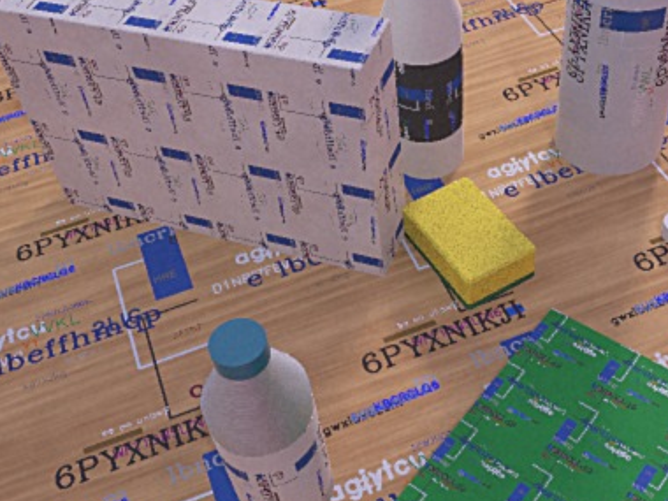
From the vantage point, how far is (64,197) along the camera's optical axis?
785mm

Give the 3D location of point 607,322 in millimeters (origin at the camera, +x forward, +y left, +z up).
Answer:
(634, -193, -51)

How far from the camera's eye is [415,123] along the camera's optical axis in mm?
707

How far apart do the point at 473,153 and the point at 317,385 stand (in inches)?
10.04

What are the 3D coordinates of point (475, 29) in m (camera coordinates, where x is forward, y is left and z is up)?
(0.877, -0.136, 0.213)

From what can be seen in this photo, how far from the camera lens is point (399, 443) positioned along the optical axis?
1.939 feet

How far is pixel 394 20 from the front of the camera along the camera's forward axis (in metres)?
0.65

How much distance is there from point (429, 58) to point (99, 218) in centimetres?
30.3

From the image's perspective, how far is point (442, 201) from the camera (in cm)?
68.6

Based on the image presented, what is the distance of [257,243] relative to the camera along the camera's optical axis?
2.351 feet

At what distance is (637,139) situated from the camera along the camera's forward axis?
70.1 cm

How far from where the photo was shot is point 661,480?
0.54m

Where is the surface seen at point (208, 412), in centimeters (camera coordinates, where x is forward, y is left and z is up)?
(48.7, 6.7, -8.6)

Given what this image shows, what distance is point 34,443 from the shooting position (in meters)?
0.63

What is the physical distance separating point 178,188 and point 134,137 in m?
0.05
